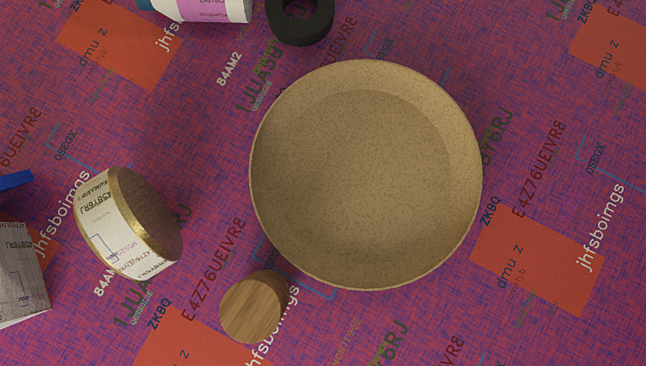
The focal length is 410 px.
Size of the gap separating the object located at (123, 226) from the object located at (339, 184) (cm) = 6.3
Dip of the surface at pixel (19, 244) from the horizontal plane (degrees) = 90
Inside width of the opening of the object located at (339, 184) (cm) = 18.7
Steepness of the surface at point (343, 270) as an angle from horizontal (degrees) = 30
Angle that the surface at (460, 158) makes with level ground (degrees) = 33
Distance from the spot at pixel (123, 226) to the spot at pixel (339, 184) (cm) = 16.9
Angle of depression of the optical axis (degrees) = 83
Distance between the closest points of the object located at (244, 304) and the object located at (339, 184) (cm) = 1.6
